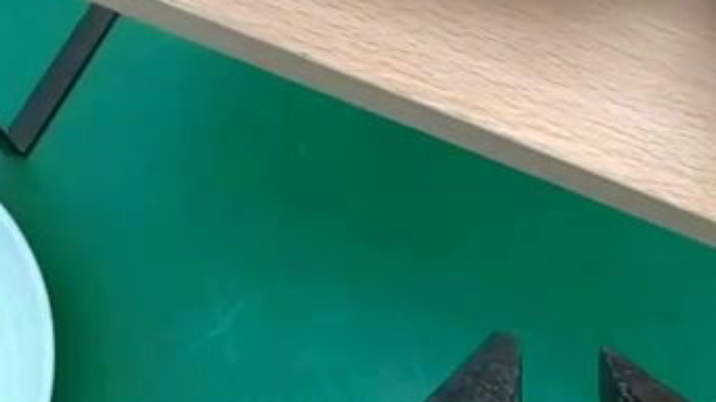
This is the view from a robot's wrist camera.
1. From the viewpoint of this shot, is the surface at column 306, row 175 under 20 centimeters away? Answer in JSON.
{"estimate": false}
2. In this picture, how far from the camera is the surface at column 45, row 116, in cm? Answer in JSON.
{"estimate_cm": 29.2}
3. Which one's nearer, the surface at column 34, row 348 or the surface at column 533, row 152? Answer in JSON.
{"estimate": "surface at column 533, row 152"}
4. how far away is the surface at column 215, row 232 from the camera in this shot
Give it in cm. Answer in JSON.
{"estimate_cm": 28.0}
